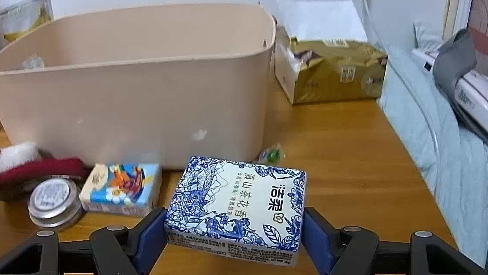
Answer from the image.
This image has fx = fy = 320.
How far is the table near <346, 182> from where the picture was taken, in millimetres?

Estimated at 287 millimetres.

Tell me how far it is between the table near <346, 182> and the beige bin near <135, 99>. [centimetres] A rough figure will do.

About 20 centimetres, straight-line.

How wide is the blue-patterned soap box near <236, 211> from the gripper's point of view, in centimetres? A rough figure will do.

Looks like 6 centimetres.

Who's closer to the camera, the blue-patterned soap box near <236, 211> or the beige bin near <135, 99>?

The blue-patterned soap box is nearer the lens.

